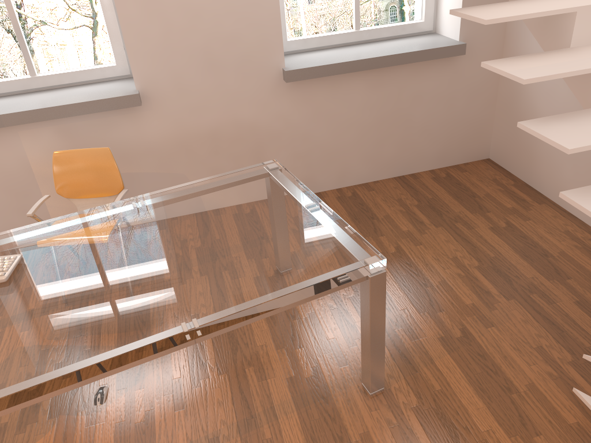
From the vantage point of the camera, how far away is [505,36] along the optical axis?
3784 millimetres

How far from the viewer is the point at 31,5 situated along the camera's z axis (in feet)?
15.4

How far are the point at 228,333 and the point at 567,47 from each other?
217cm

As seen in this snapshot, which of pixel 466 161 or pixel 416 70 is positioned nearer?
pixel 416 70

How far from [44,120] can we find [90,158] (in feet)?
1.61

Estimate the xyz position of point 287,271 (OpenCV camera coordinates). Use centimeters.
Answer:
(-3, 19, 195)

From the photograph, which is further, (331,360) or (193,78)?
(193,78)

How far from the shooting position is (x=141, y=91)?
130 inches

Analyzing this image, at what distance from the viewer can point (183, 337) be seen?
5.64 ft

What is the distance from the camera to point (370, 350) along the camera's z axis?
2.19 meters

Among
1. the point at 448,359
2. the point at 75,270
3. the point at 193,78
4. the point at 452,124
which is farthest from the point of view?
the point at 452,124

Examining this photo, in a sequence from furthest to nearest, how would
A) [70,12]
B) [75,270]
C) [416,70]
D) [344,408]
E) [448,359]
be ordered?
[70,12] → [416,70] → [448,359] → [344,408] → [75,270]

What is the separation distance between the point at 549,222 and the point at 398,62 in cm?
149

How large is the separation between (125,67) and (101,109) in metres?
0.47

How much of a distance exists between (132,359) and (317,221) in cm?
96

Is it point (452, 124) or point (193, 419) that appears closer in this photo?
point (193, 419)

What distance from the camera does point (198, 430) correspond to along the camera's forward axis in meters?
2.25

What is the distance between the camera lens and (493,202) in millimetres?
3686

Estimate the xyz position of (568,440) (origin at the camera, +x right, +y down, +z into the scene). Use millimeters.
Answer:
(1105, 890, 2073)

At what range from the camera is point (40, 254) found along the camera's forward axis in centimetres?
219

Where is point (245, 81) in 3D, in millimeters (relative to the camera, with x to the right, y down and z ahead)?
(-336, -946, 3447)

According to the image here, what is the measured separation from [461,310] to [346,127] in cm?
166

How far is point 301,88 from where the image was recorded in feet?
11.7
